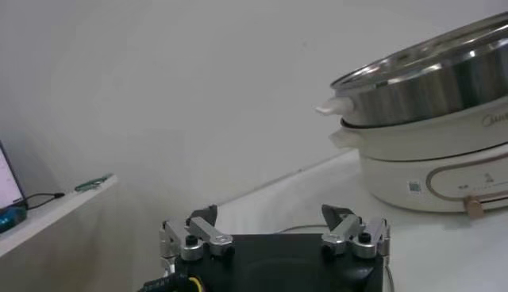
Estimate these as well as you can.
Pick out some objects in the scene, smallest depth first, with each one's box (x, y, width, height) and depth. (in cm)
1. stainless steel steamer pot: [316, 12, 192, 116]; 28.6 cm
2. white electric cooker: [316, 13, 192, 204]; 31.9 cm
3. laptop: [0, 142, 25, 68]; 64.8 cm

